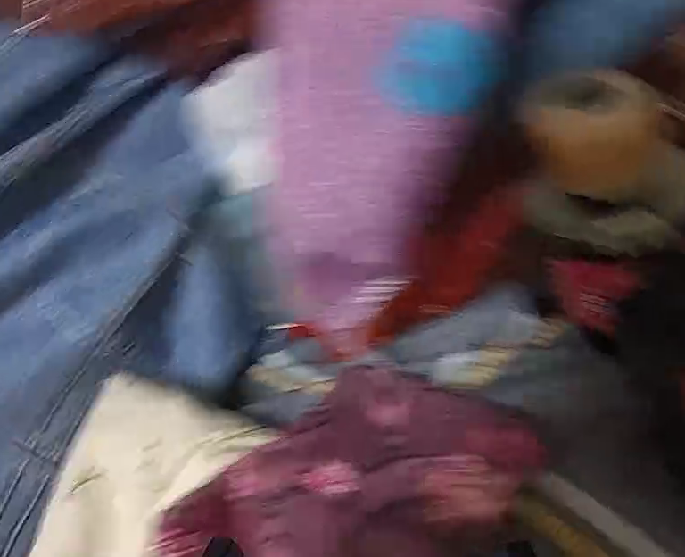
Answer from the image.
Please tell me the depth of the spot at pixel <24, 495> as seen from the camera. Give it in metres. 0.242 m.
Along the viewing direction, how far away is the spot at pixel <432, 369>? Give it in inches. 7.9 in.
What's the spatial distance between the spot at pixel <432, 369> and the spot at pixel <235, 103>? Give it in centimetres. 14.9 cm.
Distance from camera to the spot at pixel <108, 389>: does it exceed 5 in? Yes.
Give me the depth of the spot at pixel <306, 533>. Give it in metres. 0.156 m.
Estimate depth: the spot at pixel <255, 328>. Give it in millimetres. 294 mm.
